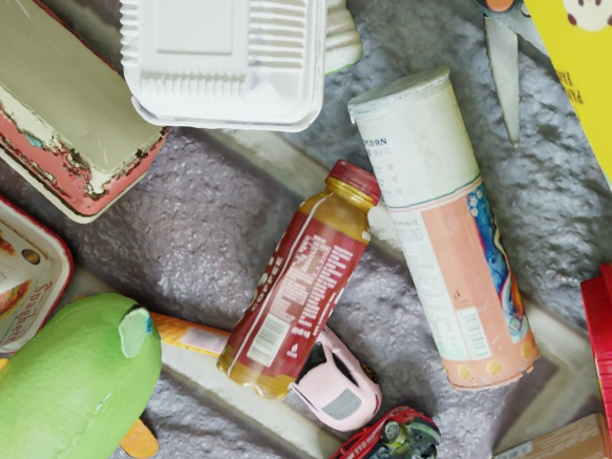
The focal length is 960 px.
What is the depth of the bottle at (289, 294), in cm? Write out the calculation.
Edges: (362, 169), (247, 387)
Real size across the view ≈ 17.7 cm
Size in the image = √((362 - 247)² + (387 - 169)²) = 246 px
Depth = focal length · real size / size in the image = 960 · 17.7 / 246 = 69.1 cm
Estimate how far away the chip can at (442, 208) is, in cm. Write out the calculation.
Edges: (395, 81), (493, 388)
Real size across the view ≈ 22.1 cm
Size in the image = √((493 - 395)² + (388 - 81)²) = 322 px
Depth = focal length · real size / size in the image = 960 · 22.1 / 322 = 65.9 cm
